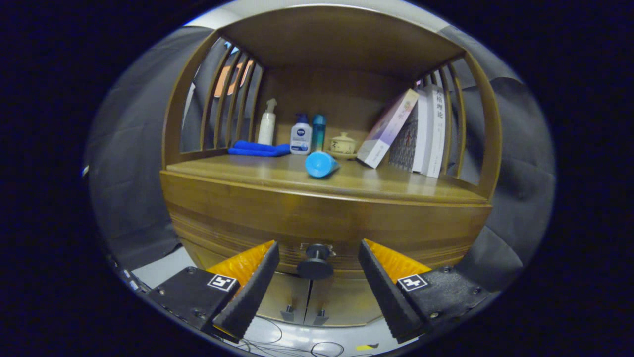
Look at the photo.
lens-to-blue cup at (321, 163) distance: 16.6 centimetres
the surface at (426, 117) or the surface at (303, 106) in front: The surface at (426, 117)
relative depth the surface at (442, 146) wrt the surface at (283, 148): -13.5 centimetres
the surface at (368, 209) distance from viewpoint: 13.3 centimetres
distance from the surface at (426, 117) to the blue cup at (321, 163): 31.0 centimetres
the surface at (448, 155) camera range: 27.5 centimetres
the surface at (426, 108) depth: 27.8 centimetres
